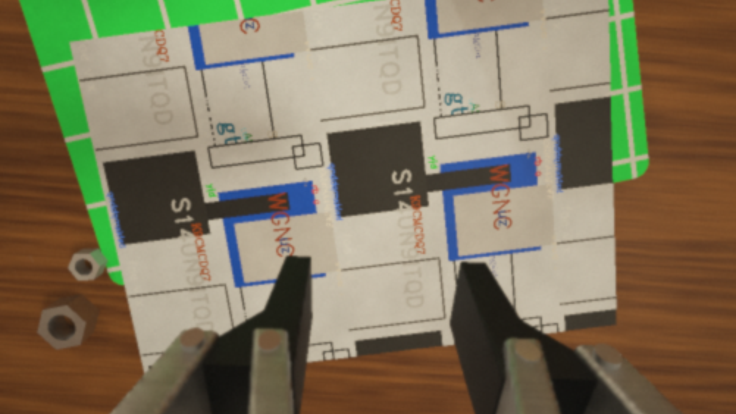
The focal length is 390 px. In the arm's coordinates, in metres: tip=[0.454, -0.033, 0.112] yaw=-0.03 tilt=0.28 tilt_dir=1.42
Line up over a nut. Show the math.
Nut: pixel (81, 266)
Where the gripper would land: (359, 189)
Error right in the picture ≈ -0.165 m
Error up in the picture ≈ -0.050 m
Picture right, in the arm's axes = (cos(yaw), sin(yaw)) = (cos(-0.03), sin(-0.03)) = (1.000, -0.030)
Picture up, in the arm's axes = (-sin(yaw), cos(yaw)) = (0.030, 1.000)
Move = error right × picture right + error up × picture up = -0.165 × (1.000, -0.030) + (-0.050) × (0.030, 1.000) = (-0.167, -0.045) m
Target = tip + move = (0.454, -0.033) + (-0.167, -0.045) = (0.287, -0.078) m
Length of the move = √((-0.167)² + (-0.045)²) = 0.173 m
Lined up to begin with (within 0.02 m)? 0.173 ≥ 0.02, so no
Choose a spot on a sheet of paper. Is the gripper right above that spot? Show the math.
Sheet of paper: pixel (363, 162)
Where the gripper would land: (359, 189)
Error right in the picture ≈ 0.002 m
Error up in the picture ≈ 0.016 m
Picture right, in the arm's axes = (cos(yaw), sin(yaw)) = (cos(-0.03), sin(-0.03)) = (1.000, -0.030)
Picture up, in the arm's axes = (-sin(yaw), cos(yaw)) = (0.030, 1.000)
Move = error right × picture right + error up × picture up = 0.002 × (1.000, -0.030) + 0.016 × (0.030, 1.000) = (0.002, 0.016) m
Target = tip + move = (0.454, -0.033) + (0.002, 0.016) = (0.456, -0.017) m
Length of the move = √(0.002² + 0.016²) = 0.016 m
Lined up (within 0.02 m)? 0.016 < 0.02, so yes
